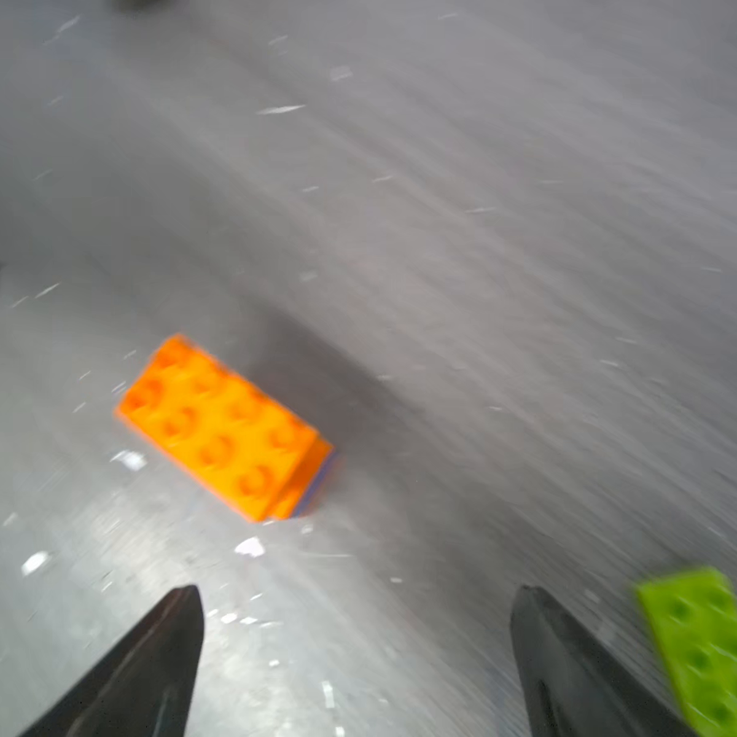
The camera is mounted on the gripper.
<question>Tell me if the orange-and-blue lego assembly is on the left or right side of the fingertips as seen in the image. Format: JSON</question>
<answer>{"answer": "left"}</answer>
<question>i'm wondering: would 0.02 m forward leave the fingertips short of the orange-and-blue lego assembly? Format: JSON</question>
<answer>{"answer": true}</answer>
